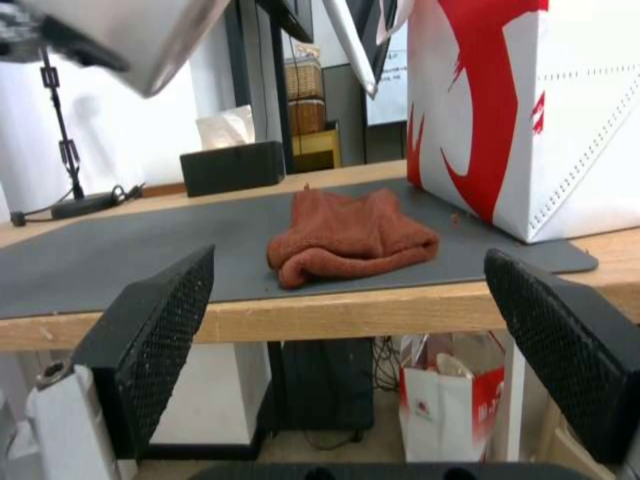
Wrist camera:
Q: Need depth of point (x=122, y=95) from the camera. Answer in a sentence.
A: Seen from the camera, point (x=122, y=95) lies at a depth of 93.9 centimetres.
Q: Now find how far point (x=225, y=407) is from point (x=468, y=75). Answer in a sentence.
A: Taking depth into account, point (x=468, y=75) and point (x=225, y=407) are 99.3 centimetres apart.
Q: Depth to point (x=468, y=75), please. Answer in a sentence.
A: The camera is separated from point (x=468, y=75) by 30.7 centimetres.
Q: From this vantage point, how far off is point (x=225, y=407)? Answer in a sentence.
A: From the viewpoint of this photo, point (x=225, y=407) is 103.0 centimetres away.
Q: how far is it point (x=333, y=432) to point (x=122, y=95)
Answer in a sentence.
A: The estimated distance from point (x=122, y=95) to point (x=333, y=432) is 101.3 centimetres.
